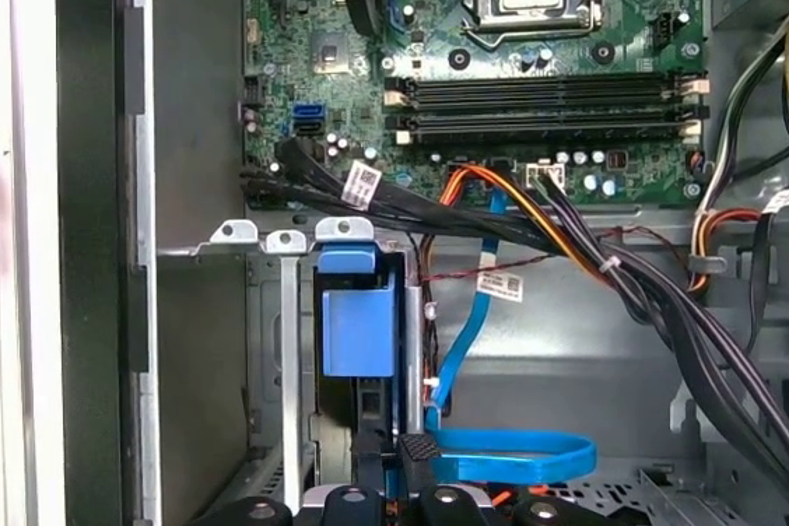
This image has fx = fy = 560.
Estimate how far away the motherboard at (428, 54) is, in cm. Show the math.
Real size ≈ 24.3 cm
Opposite edges: (246, 54), (702, 54)
Size in pixels = 702 - 246 = 456 px
Distance = focal length * real size / size in pixels = 560 * 24.3 / 456 = 29.8 cm
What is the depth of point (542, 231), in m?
0.251
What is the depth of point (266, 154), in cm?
31.2
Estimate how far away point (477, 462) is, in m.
0.160
